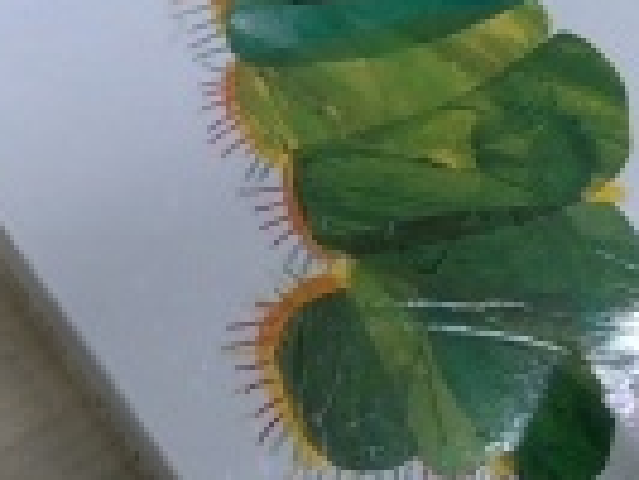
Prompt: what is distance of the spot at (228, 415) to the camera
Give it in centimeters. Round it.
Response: That's 9 cm.

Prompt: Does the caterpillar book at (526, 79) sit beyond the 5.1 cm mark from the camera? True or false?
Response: true

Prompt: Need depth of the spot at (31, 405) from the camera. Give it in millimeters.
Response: Maybe 113 mm.

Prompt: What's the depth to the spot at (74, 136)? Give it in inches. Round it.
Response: Its depth is about 4 in.

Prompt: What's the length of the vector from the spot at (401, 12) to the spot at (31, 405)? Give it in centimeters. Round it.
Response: About 6 cm.

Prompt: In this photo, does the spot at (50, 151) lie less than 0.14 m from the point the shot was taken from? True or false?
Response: true

